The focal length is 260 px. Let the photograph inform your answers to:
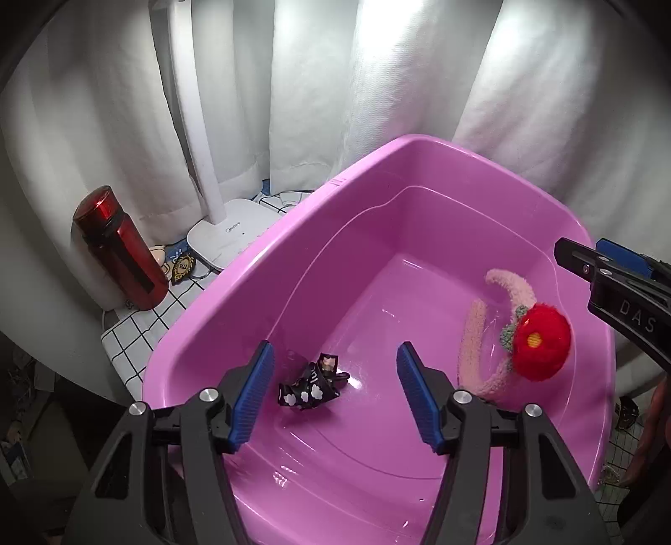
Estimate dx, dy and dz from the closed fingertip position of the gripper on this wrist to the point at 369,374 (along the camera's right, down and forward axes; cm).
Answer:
(3.7, 7.1, 14.4)

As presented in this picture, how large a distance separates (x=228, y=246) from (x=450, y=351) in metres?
0.345

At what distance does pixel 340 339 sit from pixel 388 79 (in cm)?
28.4

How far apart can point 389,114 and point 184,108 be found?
247 mm

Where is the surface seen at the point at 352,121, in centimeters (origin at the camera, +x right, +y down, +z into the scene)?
(1.7, -17.1, 24.0)

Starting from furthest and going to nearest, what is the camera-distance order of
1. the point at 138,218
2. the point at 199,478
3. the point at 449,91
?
the point at 138,218
the point at 449,91
the point at 199,478

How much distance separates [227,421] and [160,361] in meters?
0.053

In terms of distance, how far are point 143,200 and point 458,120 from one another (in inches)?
17.92

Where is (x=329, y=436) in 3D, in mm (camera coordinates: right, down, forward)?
(-7, 161, 232)

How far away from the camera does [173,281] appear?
33.7 cm

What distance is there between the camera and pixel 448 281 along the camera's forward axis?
35.4 centimetres

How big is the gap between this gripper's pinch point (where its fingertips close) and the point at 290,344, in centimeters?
8.6

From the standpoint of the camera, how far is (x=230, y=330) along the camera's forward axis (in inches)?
5.04

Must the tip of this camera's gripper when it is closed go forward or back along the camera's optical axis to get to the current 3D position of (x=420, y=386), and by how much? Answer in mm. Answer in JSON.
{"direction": "back", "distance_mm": 48}

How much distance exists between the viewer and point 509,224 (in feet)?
0.838

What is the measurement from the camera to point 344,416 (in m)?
0.245

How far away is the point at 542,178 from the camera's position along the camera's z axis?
214mm

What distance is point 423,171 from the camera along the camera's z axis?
0.901 ft

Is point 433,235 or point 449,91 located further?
point 433,235

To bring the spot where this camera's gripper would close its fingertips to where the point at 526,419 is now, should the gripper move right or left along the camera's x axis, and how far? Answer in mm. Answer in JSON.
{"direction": "right", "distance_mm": 61}

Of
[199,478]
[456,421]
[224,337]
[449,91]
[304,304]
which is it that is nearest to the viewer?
[199,478]

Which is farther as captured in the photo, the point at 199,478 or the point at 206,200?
the point at 206,200

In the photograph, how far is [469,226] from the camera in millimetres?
291

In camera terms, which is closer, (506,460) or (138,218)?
(506,460)

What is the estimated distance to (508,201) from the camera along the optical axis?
240 mm

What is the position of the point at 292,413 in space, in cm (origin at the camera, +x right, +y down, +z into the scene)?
(-4.7, 14.0, 24.3)

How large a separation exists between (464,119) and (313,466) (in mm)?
401
